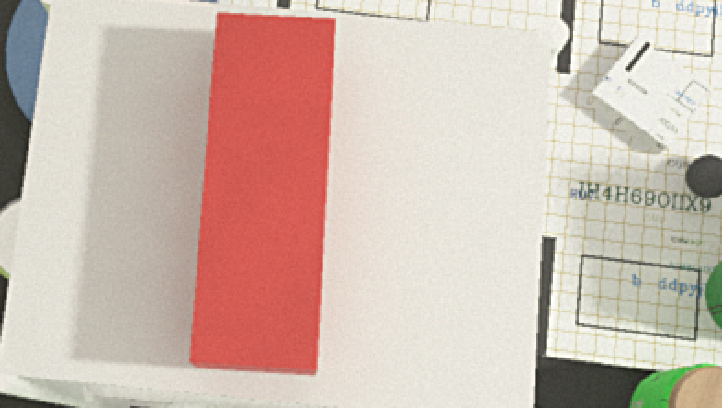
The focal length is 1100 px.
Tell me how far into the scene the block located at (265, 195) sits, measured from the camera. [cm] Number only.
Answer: 52.7
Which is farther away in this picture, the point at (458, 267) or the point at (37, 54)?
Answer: point at (37, 54)
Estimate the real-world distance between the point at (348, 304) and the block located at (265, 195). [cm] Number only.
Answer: 7.6
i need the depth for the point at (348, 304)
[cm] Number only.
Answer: 56.2
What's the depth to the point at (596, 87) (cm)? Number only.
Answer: 103.4
